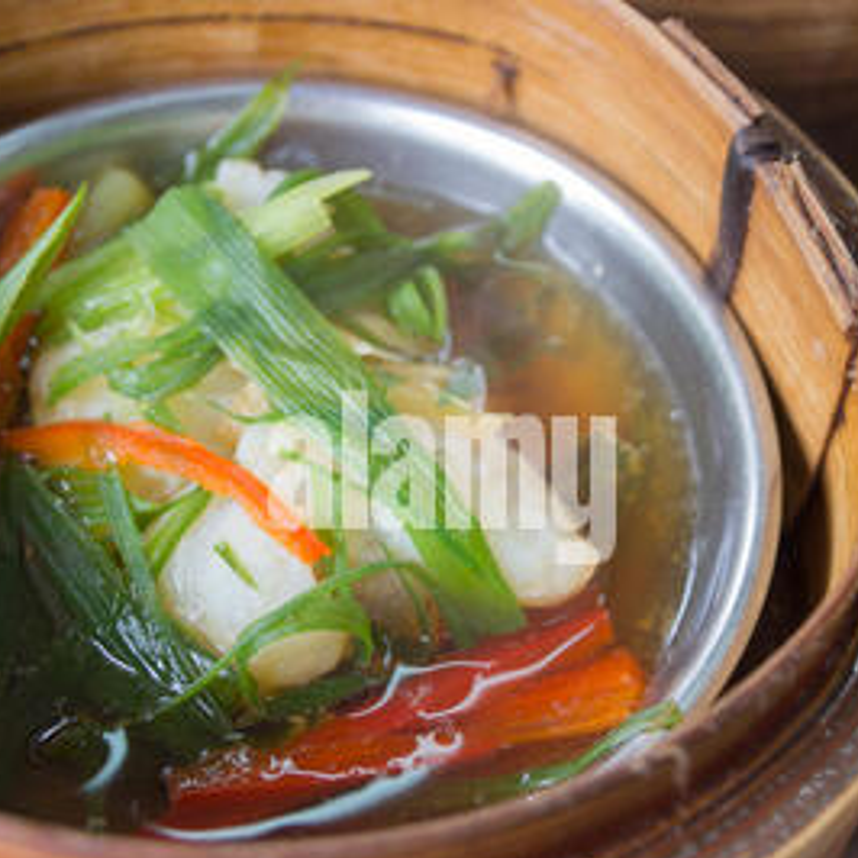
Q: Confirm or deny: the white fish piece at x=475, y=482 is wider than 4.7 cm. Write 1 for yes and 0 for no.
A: 0
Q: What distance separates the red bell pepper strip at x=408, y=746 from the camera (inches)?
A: About 8.9 in.
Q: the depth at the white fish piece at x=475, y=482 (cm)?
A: I'd estimate 23.3 cm.
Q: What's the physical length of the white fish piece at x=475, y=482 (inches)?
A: 1.5 in, roughly.
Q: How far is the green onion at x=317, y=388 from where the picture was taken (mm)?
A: Roughly 236 mm.
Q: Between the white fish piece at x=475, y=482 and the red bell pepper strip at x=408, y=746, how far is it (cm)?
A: Best guess: 2.8 cm.
